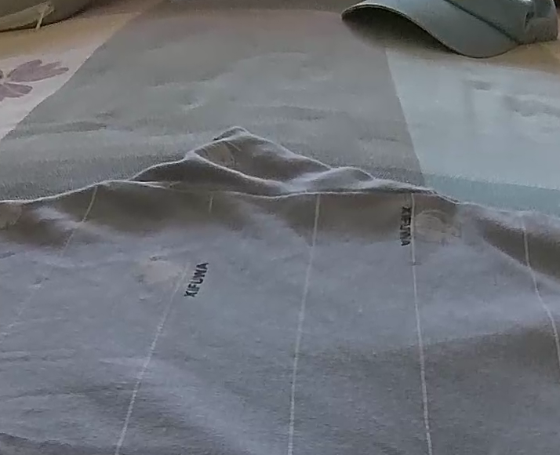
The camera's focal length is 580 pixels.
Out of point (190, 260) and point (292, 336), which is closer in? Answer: That's point (292, 336).
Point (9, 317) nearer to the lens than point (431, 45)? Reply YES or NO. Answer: YES
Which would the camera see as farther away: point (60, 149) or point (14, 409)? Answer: Point (60, 149) is further.
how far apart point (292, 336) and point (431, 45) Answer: 397 mm or so.
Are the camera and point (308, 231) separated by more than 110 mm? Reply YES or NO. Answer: YES
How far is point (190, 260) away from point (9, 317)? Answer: About 70 mm, straight-line.
